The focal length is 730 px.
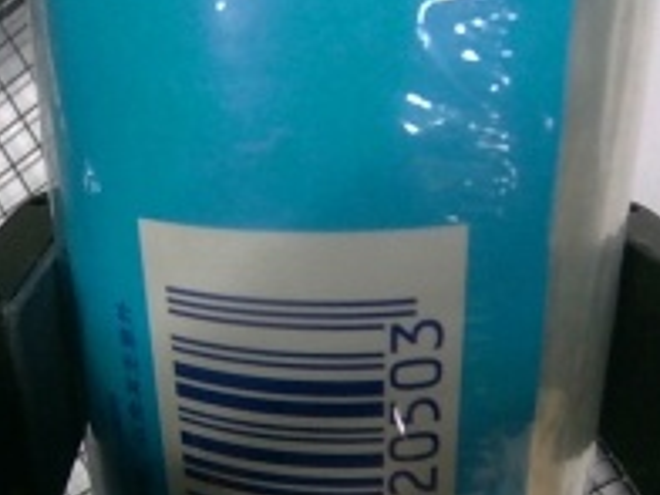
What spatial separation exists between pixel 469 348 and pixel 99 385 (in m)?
0.04

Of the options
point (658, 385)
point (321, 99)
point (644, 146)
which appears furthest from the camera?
point (644, 146)

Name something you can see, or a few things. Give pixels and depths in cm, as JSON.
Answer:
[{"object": "barcode label", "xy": [304, 405], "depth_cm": 6.9}]

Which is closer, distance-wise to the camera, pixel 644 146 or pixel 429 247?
pixel 429 247

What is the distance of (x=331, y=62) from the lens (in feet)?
0.20

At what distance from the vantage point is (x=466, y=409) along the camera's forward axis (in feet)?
0.23

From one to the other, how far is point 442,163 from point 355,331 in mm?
17

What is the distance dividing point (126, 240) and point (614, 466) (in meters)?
0.23

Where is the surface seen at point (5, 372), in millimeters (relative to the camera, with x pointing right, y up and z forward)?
(-34, -13, 73)

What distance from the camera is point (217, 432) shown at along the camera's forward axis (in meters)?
0.07

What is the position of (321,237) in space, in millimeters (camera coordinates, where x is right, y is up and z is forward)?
(-1, 1, 65)

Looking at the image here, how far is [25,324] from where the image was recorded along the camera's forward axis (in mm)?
74

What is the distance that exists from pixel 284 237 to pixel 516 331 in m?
0.02

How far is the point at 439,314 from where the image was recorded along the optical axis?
6.8 centimetres

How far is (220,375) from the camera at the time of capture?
0.229 ft

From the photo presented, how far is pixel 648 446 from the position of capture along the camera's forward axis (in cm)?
8.9

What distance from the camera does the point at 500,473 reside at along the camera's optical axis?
0.07 m
